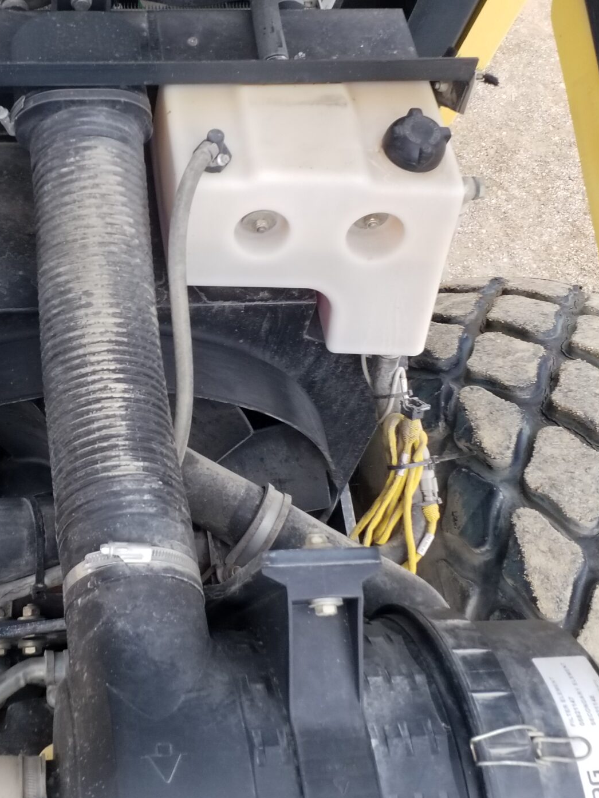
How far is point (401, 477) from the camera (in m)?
1.340
